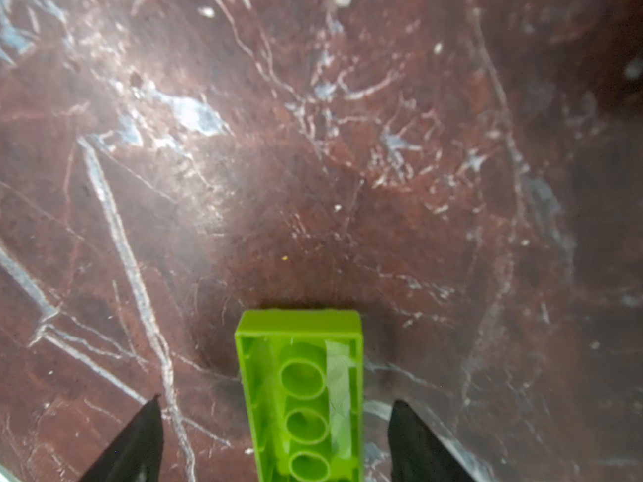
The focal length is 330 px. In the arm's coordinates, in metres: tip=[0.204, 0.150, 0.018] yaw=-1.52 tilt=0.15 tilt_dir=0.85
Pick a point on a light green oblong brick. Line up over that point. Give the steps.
Light green oblong brick: pixel (299, 413)
Spot straight below the gripper: (276, 408)
Error right in the picture ~ 0.006 m
Error up in the picture ~ -0.002 m
Picture right, in the arm's axes = (cos(yaw), sin(yaw)) = (cos(-1.52), sin(-1.52)) = (0.051, -0.999)
Picture up, in the arm's axes = (-sin(yaw), cos(yaw)) = (0.999, 0.051)
Move = error right * picture right + error up * picture up = 0.006 * (0.051, -0.999) + (-0.002) * (0.999, 0.051) = (-0.002, -0.006) m
New position = tip + move = (0.204, 0.150) + (-0.002, -0.006) = (0.202, 0.144) m
Length of the move = sqrt((-0.002)**2 + (-0.006)**2) = 0.006 m
Lined up already (within 0.02 m)? 0.006 < 0.02, so yes
